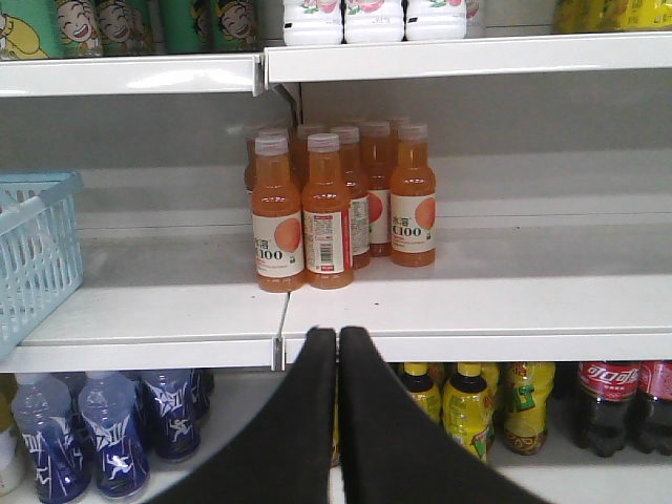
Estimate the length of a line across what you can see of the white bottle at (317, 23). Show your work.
True size: about 6.0 cm
Edges: (284, 23), (341, 23)
Size in the image = 341 - 284 = 57 px
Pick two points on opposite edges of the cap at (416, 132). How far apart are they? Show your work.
True size: about 3.9 cm
Edges: (398, 132), (427, 132)
Size in the image = 427 - 398 = 29 px
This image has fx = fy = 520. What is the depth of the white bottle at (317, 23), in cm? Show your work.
Distance = focal length * true size / size in the image = 520 * 6.0 / 57 = 54.7 cm
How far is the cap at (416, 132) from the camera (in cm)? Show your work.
Distance = focal length * true size / size in the image = 520 * 3.9 / 29 = 69.9 cm
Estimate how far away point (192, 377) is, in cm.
81.5
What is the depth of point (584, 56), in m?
0.455
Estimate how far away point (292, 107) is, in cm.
82.1
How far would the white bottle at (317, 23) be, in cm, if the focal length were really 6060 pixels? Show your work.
Distance = focal length * true size / size in the image = 6060 * 6.0 / 57 = 637.9 cm
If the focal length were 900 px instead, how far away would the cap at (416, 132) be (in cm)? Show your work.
Distance = focal length * true size / size in the image = 900 * 3.9 / 29 = 121.0 cm
